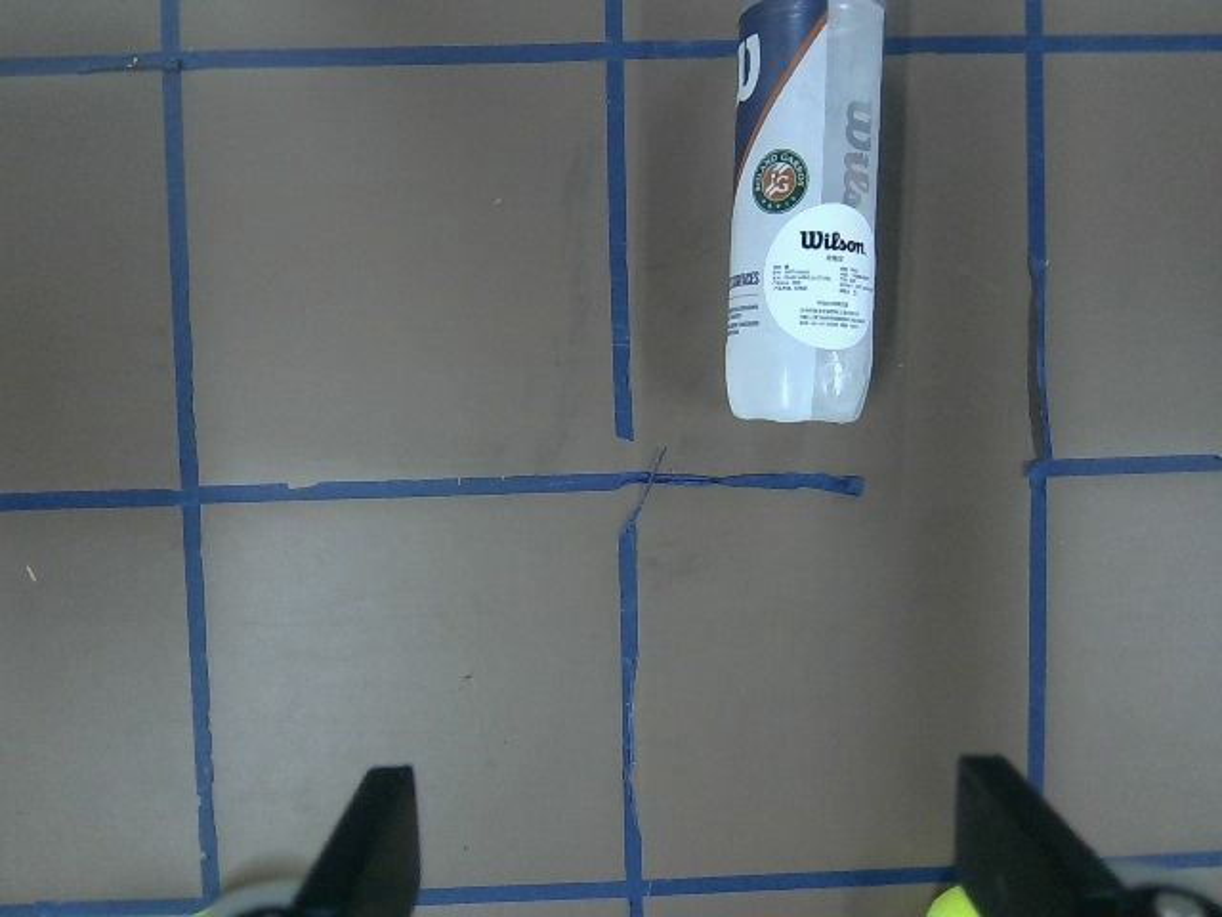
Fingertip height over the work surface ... 13.4 inches
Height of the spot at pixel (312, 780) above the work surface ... 0.0 inches
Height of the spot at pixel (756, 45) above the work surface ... 2.2 inches
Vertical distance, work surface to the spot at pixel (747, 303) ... 2.2 inches
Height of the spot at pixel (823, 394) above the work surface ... 2.5 inches
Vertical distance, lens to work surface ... 19.6 inches
